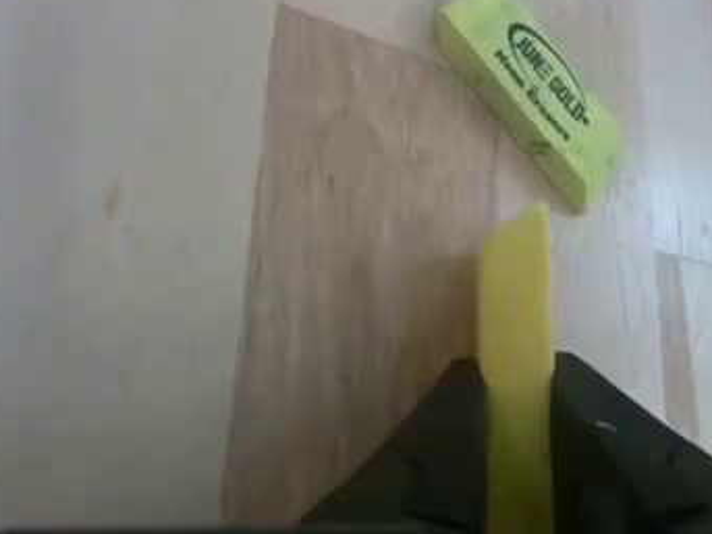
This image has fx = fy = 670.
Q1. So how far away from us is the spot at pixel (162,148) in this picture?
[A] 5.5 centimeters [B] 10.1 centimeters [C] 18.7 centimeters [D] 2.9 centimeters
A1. B

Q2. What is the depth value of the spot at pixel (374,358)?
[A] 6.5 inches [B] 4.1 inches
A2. B

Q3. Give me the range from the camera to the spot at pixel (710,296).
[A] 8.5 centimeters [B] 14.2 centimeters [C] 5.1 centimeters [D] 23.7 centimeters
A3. B

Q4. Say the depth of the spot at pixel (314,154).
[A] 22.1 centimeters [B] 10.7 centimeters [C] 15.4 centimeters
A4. B

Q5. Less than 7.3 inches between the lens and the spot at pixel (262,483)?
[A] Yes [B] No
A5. A

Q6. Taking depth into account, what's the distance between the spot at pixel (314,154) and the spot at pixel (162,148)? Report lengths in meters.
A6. 0.022 meters.

